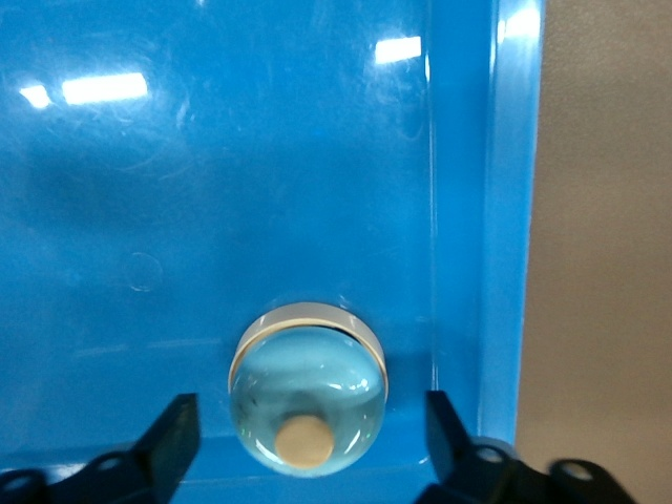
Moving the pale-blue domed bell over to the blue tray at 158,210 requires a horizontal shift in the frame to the left.
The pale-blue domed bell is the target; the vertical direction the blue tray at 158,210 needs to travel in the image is down.
